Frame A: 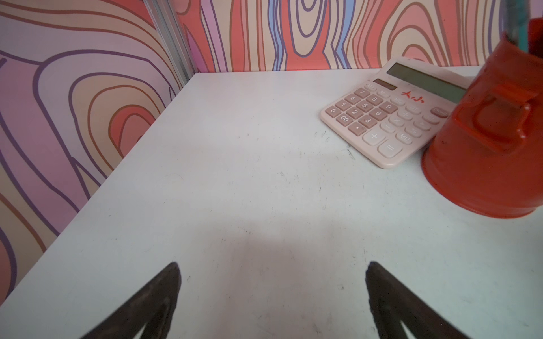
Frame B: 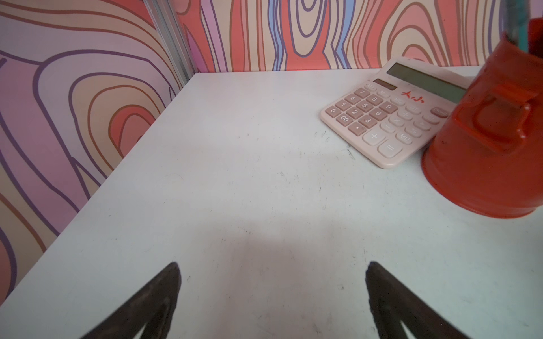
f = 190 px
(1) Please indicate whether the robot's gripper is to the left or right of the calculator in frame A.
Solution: left
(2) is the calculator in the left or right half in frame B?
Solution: right
